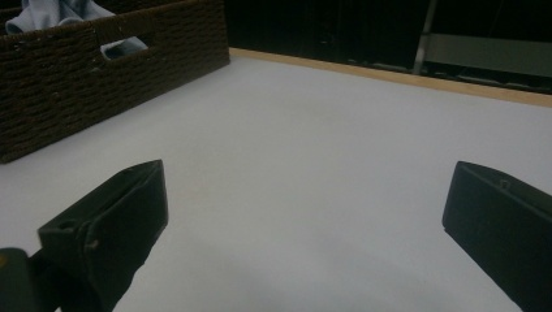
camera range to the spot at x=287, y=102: 39.9 centimetres
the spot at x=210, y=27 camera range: 47.5 centimetres
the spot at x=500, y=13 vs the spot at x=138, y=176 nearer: the spot at x=138, y=176
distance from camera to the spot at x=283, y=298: 17.8 centimetres
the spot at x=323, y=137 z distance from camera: 32.1 centimetres
